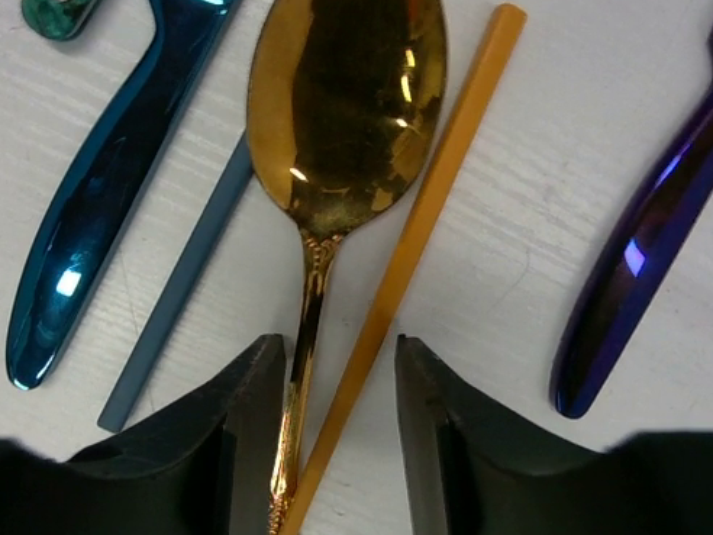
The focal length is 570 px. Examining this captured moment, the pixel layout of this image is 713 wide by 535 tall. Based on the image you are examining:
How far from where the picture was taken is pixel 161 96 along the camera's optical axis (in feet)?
0.421

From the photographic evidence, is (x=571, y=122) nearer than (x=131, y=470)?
No

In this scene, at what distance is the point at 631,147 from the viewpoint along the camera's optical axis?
0.471 ft

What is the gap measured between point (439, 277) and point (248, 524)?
0.077 meters

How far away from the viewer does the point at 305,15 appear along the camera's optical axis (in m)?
0.115

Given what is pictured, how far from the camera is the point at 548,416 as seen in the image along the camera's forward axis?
0.531ft

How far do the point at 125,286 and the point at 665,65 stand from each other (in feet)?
0.469

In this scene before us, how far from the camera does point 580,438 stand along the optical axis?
0.165m

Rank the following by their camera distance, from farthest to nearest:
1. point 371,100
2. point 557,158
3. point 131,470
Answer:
1. point 557,158
2. point 371,100
3. point 131,470

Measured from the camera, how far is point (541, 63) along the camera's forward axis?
136mm

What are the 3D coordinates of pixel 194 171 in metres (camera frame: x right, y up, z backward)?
(-0.039, 0.023, -0.135)

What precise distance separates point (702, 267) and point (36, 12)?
0.173 metres

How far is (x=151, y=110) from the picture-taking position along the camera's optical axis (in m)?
0.129

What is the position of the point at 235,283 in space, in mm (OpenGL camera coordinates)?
(-31, -4, -144)

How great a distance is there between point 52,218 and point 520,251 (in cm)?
11.6

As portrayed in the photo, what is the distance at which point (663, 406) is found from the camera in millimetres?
165

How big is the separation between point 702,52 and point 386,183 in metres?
0.084

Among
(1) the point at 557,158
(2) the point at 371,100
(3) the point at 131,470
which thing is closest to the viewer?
(3) the point at 131,470

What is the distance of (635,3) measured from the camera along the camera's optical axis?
13.5 cm

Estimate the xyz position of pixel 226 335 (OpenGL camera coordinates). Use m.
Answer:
(-0.034, -0.018, -0.147)

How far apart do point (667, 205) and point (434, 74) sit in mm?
71

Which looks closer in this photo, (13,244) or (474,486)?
(474,486)
